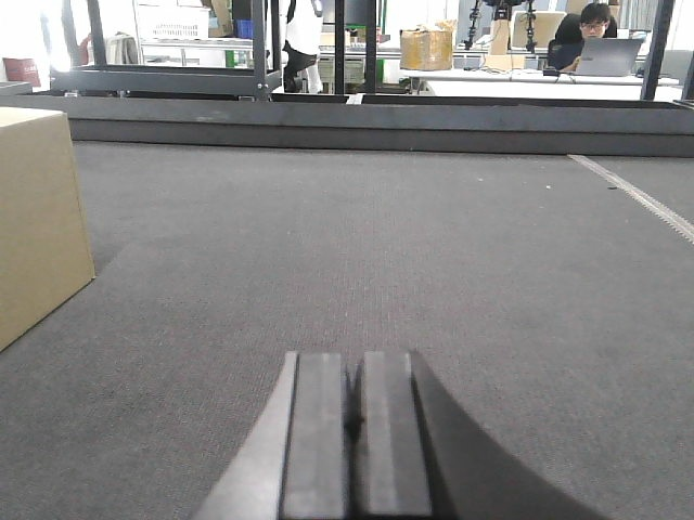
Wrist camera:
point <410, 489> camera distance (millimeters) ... 75
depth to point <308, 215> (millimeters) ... 671
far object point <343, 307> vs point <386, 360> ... point <343, 307>
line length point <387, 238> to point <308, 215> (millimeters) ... 121
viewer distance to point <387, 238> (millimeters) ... 600
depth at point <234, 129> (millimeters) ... 989
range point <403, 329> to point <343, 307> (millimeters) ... 59
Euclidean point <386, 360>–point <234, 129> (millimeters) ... 936
